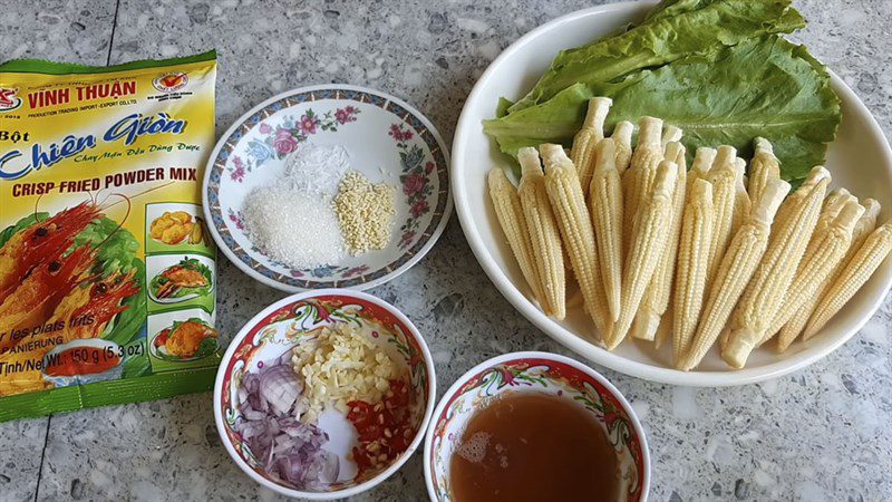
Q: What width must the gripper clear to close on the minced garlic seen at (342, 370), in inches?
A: 1.6 inches
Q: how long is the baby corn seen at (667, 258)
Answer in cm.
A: 9.1 centimeters
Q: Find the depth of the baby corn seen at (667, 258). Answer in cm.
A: 43.3 centimeters
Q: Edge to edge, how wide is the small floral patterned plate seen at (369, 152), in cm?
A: 13.1 centimeters
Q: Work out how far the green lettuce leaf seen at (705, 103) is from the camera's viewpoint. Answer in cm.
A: 48.4 centimeters
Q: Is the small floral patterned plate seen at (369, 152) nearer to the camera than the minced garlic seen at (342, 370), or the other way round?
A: the minced garlic
